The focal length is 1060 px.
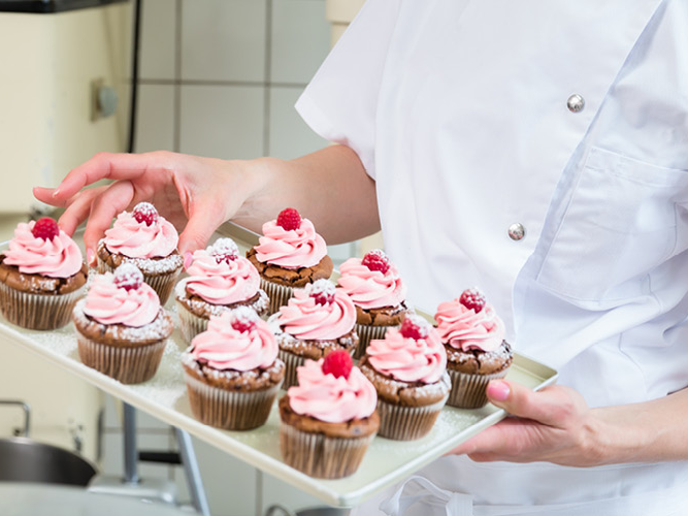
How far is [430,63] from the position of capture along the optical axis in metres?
1.13

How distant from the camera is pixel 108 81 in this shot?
6.29 feet

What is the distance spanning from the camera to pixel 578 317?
1.06 m

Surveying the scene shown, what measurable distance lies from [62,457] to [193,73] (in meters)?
0.80

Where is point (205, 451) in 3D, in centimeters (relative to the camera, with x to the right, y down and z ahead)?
(-30, 43, 237)

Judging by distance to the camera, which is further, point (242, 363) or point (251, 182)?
point (251, 182)

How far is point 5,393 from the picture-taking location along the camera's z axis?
1.85 metres

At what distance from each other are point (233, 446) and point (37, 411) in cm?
112

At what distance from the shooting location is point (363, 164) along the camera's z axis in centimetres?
128

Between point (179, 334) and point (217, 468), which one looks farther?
point (217, 468)

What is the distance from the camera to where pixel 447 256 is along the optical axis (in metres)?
1.10

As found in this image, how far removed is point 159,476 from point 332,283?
1402mm

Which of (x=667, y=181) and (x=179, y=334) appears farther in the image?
(x=179, y=334)

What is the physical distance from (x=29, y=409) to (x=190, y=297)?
32.5 inches

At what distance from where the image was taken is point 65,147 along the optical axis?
165 centimetres

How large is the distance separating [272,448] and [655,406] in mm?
354

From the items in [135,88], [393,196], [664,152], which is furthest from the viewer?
[135,88]

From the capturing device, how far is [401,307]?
44.6 inches

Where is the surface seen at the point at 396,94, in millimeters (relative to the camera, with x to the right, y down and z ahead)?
(59, -183, 1182)

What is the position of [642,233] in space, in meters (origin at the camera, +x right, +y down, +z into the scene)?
(0.29, -0.02, 1.00)

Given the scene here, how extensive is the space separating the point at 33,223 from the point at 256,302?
0.26 meters

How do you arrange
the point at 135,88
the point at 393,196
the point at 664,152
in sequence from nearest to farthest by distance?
1. the point at 664,152
2. the point at 393,196
3. the point at 135,88

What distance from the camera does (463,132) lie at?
3.54 feet
